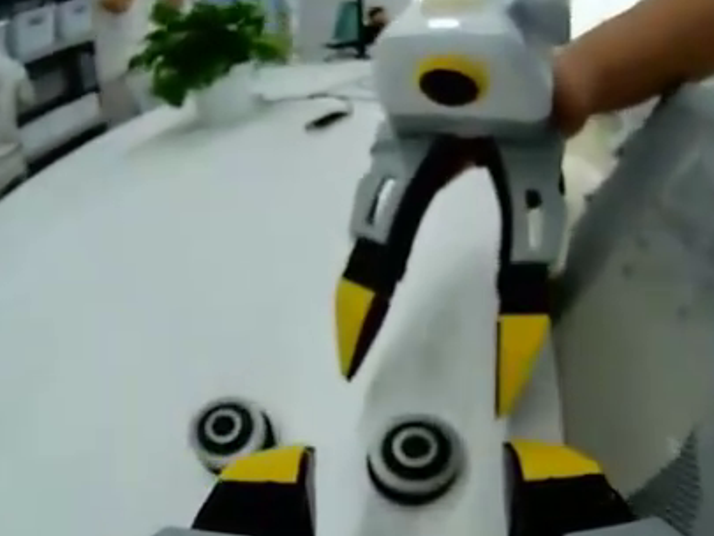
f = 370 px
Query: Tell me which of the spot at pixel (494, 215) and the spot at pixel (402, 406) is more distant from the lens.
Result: spot at pixel (494, 215)
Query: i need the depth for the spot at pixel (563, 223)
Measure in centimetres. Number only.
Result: 14.3
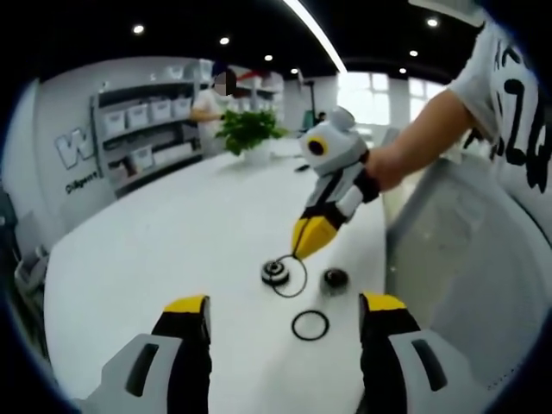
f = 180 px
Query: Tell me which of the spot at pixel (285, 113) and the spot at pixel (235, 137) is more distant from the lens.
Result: spot at pixel (285, 113)
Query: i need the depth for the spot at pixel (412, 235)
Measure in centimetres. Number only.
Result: 28.9
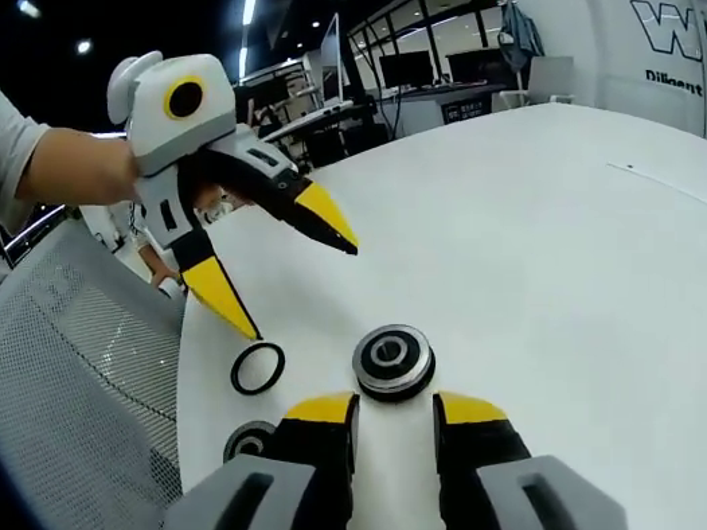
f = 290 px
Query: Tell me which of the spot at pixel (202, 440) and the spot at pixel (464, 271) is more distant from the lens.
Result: spot at pixel (464, 271)
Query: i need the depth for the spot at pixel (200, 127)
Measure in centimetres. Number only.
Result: 14.7
